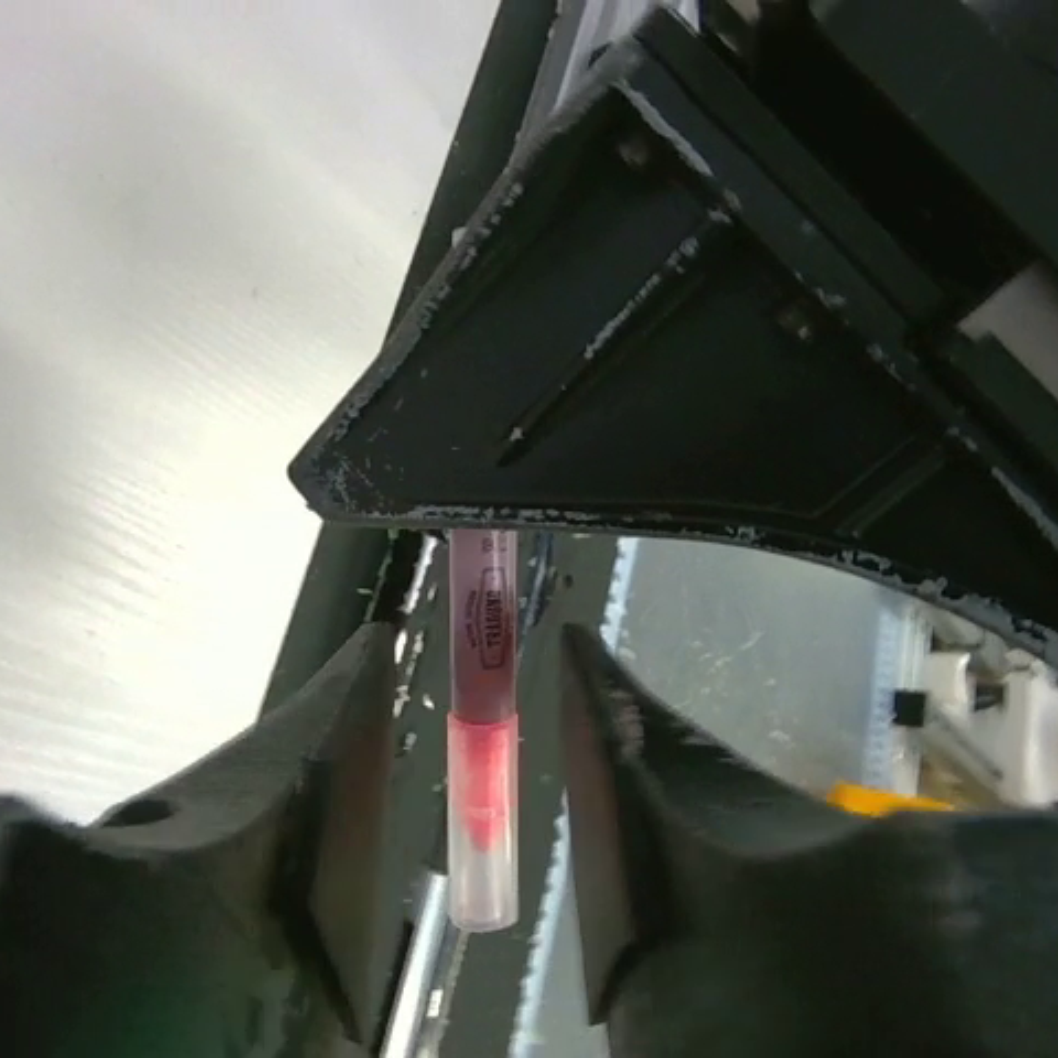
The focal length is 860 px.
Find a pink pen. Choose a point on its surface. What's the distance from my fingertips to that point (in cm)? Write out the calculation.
Where the fingertips would meet: at (473, 638), depth ≈ 14.9 cm
Pink pen: at (481, 552), depth ≈ 13.9 cm
Ahead = object depth - fingertip depth = 13.9 - 14.9 = -1.0 cm
Right of the fingertips ≈ 0.1 cm
Down from the fingertips ≈ -1.5 cm
Total distance = √(ahead² + right² + down²) = √((-1.0)² + 0.1² + (-1.5)²) = 1.8 cm
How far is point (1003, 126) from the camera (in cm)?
8.1
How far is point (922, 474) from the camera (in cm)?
9.9
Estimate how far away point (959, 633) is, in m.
0.753
